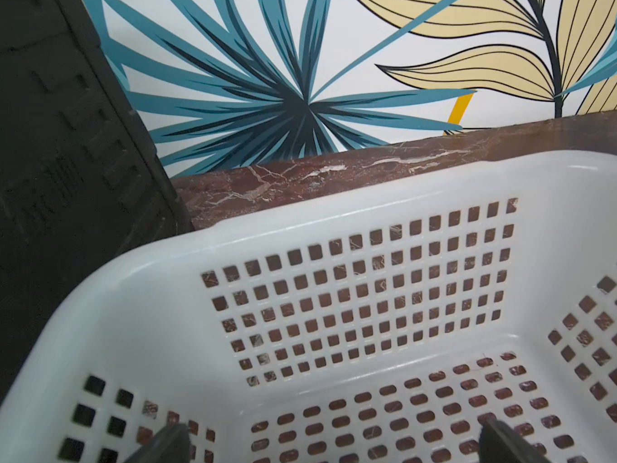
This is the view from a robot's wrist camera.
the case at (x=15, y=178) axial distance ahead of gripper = 7 cm.
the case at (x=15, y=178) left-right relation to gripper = Left.
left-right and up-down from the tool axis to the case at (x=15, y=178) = 14 cm left, 6 cm up.
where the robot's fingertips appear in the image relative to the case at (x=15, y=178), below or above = Below.
